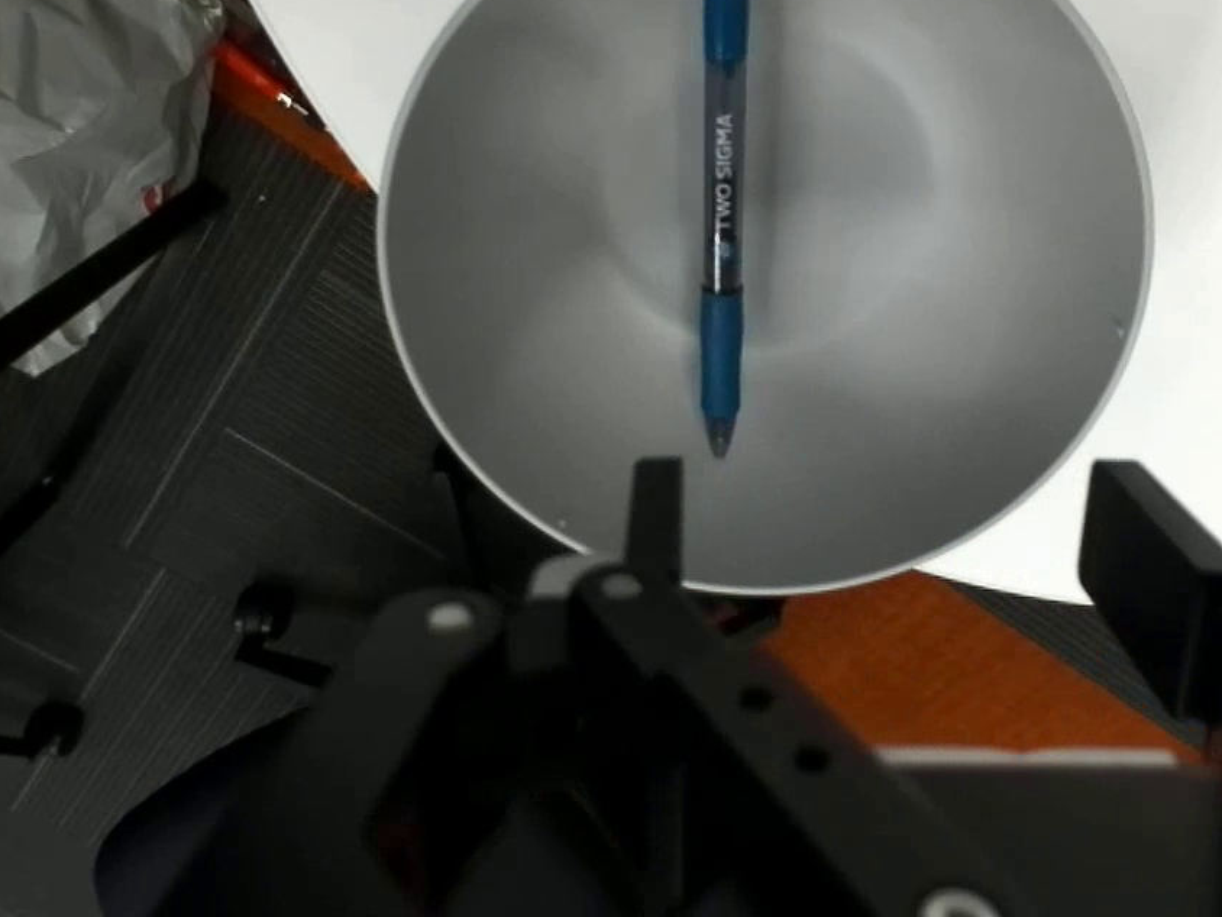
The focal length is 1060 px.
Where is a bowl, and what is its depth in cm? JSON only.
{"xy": [1034, 235], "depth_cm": 26.2}
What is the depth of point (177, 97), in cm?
96.8
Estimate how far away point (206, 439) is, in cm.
128.3
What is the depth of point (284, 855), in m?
0.08
